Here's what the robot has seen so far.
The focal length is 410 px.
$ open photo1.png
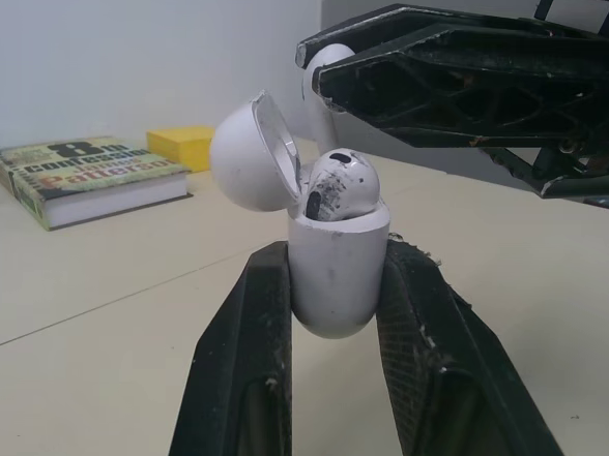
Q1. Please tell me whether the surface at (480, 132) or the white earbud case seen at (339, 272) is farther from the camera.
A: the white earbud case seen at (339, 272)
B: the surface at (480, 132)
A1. B

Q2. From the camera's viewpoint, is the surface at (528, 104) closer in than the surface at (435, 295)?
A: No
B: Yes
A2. A

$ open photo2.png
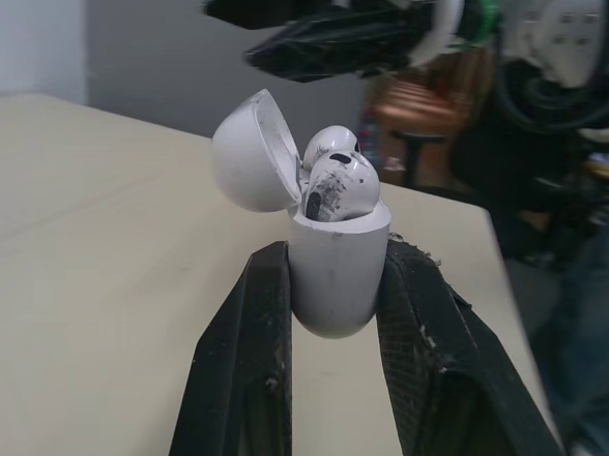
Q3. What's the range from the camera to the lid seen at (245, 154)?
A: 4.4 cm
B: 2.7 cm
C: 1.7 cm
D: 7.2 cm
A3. D

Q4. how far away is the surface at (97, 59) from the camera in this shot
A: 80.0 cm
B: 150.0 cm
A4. A

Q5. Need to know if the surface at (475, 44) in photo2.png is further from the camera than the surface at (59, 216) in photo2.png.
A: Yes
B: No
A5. B

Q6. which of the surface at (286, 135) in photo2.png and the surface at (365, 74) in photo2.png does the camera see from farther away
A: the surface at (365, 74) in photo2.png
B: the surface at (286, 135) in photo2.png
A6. A

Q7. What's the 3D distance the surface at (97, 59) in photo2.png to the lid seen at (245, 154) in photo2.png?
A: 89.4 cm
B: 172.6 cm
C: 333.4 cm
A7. A

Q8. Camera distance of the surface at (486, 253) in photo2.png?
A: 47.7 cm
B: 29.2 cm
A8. A

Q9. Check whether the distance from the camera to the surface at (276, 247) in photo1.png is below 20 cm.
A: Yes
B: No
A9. A

